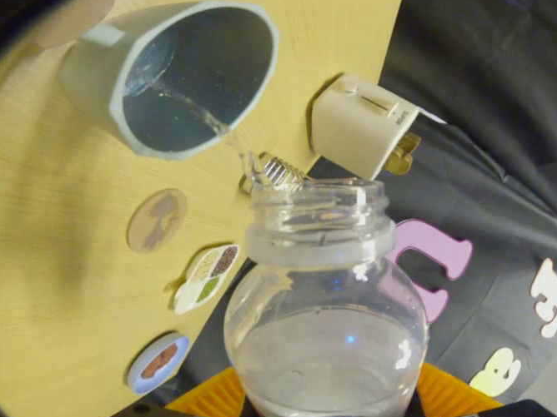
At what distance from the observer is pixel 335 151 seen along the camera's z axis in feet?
1.792

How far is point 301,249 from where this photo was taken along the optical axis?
0.073m

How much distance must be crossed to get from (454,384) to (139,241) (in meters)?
0.326

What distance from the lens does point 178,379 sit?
0.708 m

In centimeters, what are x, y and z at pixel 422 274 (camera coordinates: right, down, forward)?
(44.8, 23.1, 74.8)

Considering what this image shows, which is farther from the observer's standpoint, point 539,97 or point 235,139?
point 539,97

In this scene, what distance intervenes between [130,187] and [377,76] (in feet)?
2.163

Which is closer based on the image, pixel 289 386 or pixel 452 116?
pixel 289 386

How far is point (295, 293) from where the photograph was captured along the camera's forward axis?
7.6 cm

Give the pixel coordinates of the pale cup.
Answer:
(173, 74)

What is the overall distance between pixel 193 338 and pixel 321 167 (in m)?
0.742

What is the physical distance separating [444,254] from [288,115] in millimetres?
705

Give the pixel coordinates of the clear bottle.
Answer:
(328, 328)

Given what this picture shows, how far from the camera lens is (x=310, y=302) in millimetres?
73

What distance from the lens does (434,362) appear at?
0.658 m

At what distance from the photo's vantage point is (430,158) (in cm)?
84.6

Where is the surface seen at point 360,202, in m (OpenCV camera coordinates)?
(0.023, -0.002, 0.074)

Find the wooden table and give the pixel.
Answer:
[24, 269]

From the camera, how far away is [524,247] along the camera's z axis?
2.343ft

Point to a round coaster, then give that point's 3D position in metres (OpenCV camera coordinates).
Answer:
(158, 220), at (-0.145, 0.012, 0.305)

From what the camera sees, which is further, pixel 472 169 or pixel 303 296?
pixel 472 169
